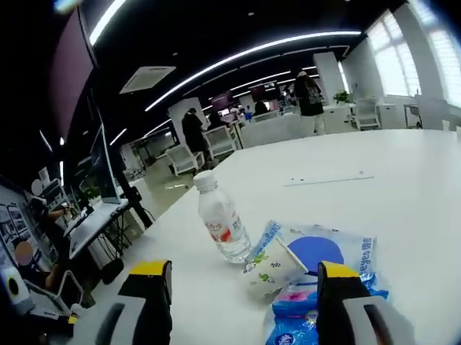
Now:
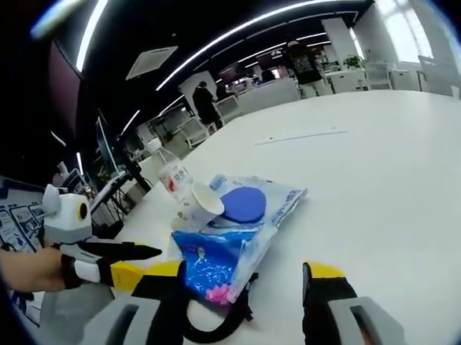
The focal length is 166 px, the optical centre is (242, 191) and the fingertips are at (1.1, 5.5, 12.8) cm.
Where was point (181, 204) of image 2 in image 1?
[263, 264]
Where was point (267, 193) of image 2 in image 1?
[339, 243]
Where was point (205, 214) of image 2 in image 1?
[299, 274]
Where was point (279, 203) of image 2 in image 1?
[357, 253]
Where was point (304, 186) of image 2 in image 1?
[372, 235]
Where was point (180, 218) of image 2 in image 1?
[264, 282]
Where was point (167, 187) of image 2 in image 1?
[219, 236]
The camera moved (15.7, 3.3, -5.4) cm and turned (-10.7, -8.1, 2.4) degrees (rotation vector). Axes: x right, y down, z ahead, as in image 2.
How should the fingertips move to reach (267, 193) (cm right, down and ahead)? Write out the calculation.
In image 1: (339, 243)
Lens distortion: too large to triangulate
Depth by eye ≈ 27.7 cm
Right of the camera = (x − centre x) × depth ÷ focal length = (267 − 242) × 27.7 ÷ 166 = 4.2 cm
Down from the camera = (y − centre y) × depth ÷ focal length = (193 − 191) × 27.7 ÷ 166 = 0.3 cm
From the fingertips = (right, down, depth) − fingertips = (4.2, 0.3, 27.7) − (1.1, 5.5, 12.8) = (3.1, -5.2, 14.9) cm
Would the fingertips close on that exact spot? no
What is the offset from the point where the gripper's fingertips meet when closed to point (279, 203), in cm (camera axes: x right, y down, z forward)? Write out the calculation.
In image 1: (357, 253)
Lens distortion: too large to triangulate
Depth by eye ≈ 24.4 cm
Right of the camera = (x − centre x) × depth ÷ focal length = (279 − 242) × 24.4 ÷ 166 = 5.4 cm
Down from the camera = (y − centre y) × depth ÷ focal length = (203 − 191) × 24.4 ÷ 166 = 1.8 cm
From the fingertips = (right, down, depth) − fingertips = (5.4, 1.8, 24.4) − (1.1, 5.5, 12.8) = (4.3, -3.7, 11.6) cm
Would the fingertips close on that exact spot? no
